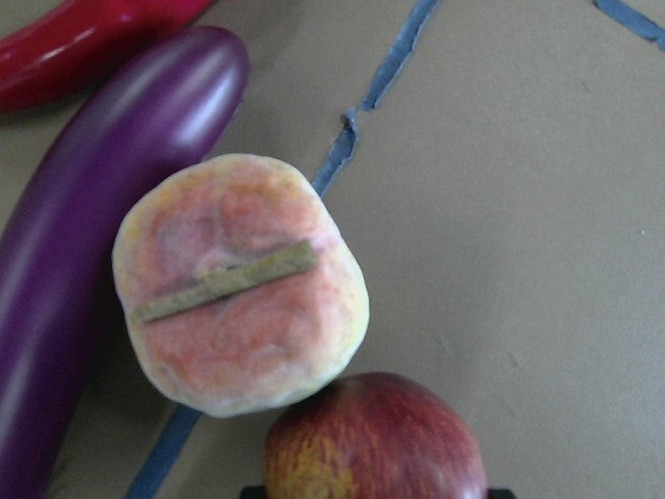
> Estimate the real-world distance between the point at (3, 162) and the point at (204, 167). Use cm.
10 centimeters.
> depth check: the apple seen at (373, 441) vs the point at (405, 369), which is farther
The point at (405, 369).
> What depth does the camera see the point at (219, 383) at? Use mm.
125 millimeters.
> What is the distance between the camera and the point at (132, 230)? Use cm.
13 centimeters.
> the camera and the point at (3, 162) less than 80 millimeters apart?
No.
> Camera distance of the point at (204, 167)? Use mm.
137 millimeters.
